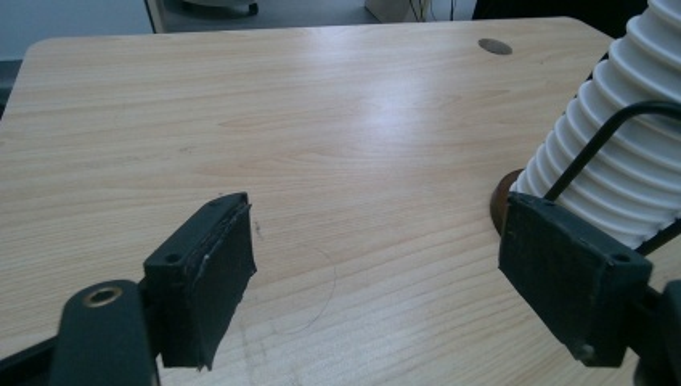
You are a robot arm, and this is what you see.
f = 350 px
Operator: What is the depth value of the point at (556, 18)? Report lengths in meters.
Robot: Around 0.590 meters.
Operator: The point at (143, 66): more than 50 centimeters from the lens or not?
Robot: No.
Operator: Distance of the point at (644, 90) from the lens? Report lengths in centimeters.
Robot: Around 16.4 centimeters.
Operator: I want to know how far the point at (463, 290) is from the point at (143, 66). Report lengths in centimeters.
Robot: Around 35.0 centimeters.
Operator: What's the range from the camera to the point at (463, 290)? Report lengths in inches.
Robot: Around 8.6 inches.
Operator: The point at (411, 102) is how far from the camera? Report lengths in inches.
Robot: Around 14.0 inches.
